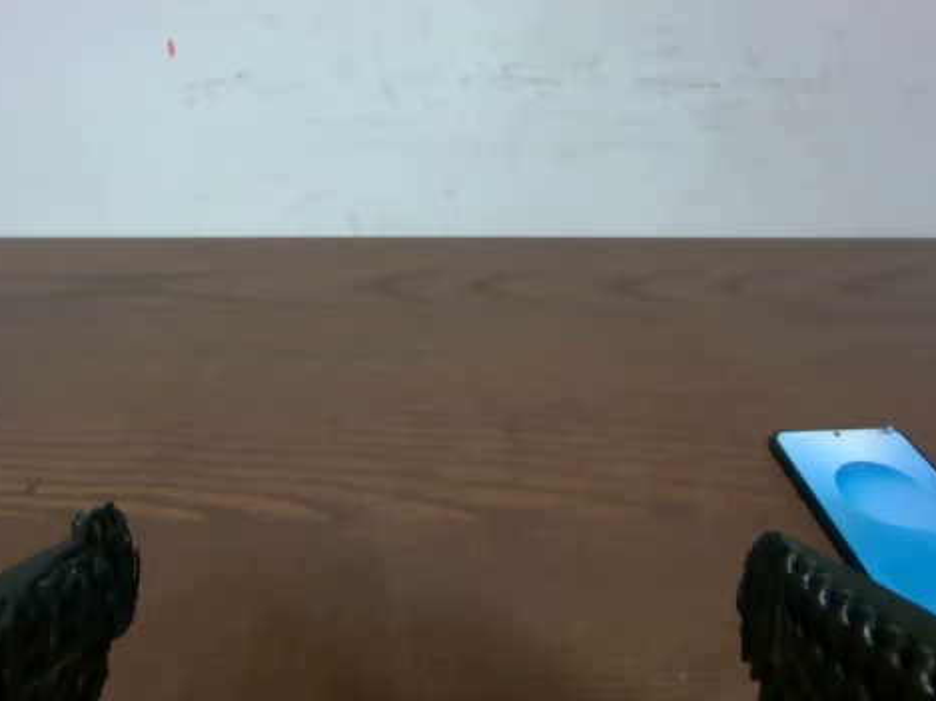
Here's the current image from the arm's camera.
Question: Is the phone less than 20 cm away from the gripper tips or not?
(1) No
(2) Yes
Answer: (1)

